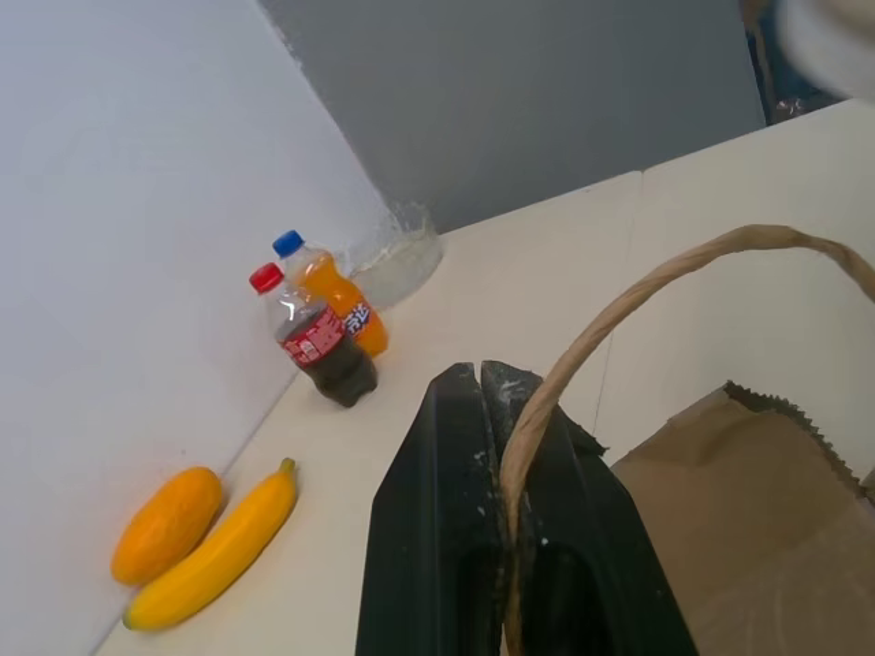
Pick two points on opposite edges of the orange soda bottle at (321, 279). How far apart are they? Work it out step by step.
True size ≈ 15.5 cm
Edges: (276, 239), (387, 337)
Apparent size = √((387 − 276)² + (337 − 239)²) = 148 px
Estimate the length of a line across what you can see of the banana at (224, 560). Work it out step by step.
True size ≈ 3.9 cm
Edges: (205, 539), (238, 575)
Apparent size = √((238 − 205)² + (575 − 539)²) = 49 px
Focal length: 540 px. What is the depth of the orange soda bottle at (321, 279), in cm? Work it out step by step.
Distance = focal length × true size ÷ apparent size = 540 × 15.5 ÷ 148 = 56.6 cm
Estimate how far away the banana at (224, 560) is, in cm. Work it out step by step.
Distance = focal length × true size ÷ apparent size = 540 × 3.9 ÷ 49 = 43.0 cm
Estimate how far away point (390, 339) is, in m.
0.60
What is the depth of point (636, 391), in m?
0.35
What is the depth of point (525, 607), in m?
0.06
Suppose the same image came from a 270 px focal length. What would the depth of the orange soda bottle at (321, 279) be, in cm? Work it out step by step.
Distance = focal length × true size ÷ apparent size = 270 × 15.5 ÷ 148 = 28.3 cm
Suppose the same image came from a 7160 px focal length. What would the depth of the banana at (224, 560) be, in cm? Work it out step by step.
Distance = focal length × true size ÷ apparent size = 7160 × 3.9 ÷ 49 = 569.9 cm
